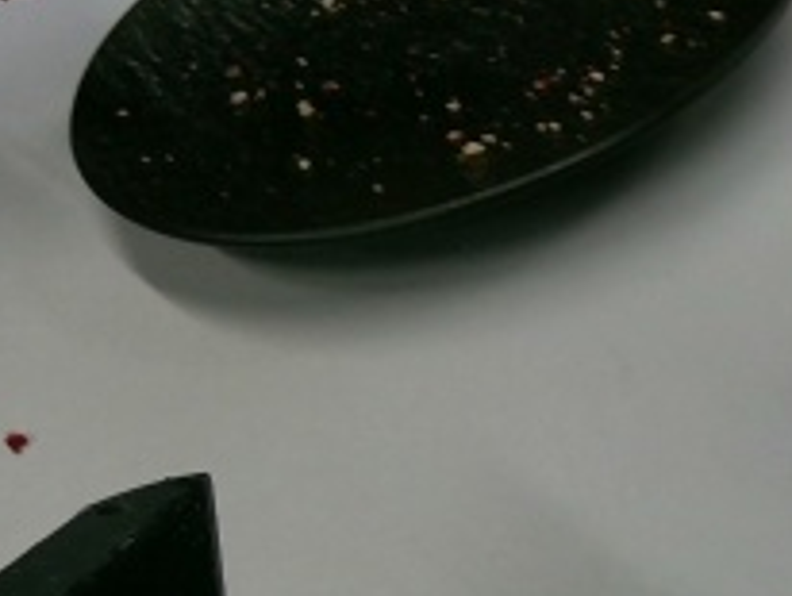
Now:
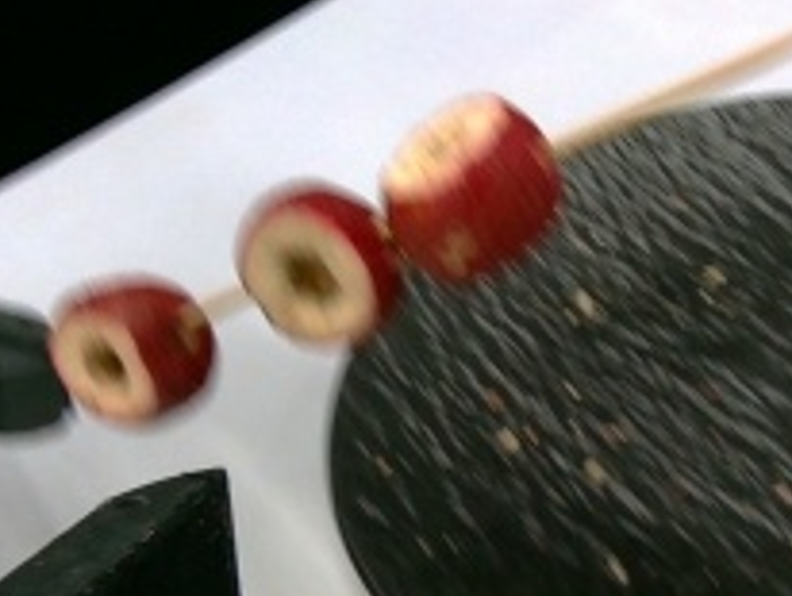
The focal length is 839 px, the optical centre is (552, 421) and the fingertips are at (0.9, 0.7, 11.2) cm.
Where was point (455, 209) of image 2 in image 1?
out of view
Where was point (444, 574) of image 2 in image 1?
[157, 173]
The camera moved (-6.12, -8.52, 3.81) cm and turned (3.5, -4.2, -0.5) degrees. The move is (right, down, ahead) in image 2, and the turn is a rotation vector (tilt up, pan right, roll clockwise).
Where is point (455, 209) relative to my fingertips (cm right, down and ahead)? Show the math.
Same point in image 1: out of view, so can't triangulate
Estimated depth ≈ 14.6 cm
Right of the camera = (x − centre x) × depth ÷ focal length = (455 − 552) × 14.6 ÷ 839 = -1.7 cm
Down from the camera = (y − centre y) × depth ÷ focal length = (209 − 421) × 14.6 ÷ 839 = -3.7 cm
From the fingertips = (right, down, depth) − fingertips = (-1.7, -3.7, 14.6) − (0.9, 0.7, 11.2) = (-2.6, -4.4, 3.4) cm
Is that point where the fingertips would close? no
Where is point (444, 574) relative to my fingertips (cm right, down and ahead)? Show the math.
Same point in image 1: (157, 173)
Lens distortion: small
Corrected for the turn = (157, 173) rotated by (-3.5, 4.2, 0.5) degrees = (237, 231)
Parallax in y = 231 − 574 = -343 px
Pixels from centre = 231 − 421 = -190 px
Depth = (focal length × move down − pixels from centre × move ahead) ÷ parallax = (839 × (-8.52) − (-190) × 3.81) ÷ (-343) = (-7148.28 − (-723.9)) ÷ (-343) = -6424.38 ÷ (-343) = 18.7 cm
Right of the camera = (x − centre x) × depth ÷ focal length = (444 − 552) × 18.7 ÷ 839 = -2.4 cm
Down from the camera = (y − centre y) × depth ÷ focal length = (574 − 421) × 18.7 ÷ 839 = 3.4 cm
From the fingertips = (right, down, depth) − fingertips = (-2.4, 3.4, 18.7) − (0.9, 0.7, 11.2) = (-3.3, 2.7, 7.5) cm
Is that point where the fingertips would close? no
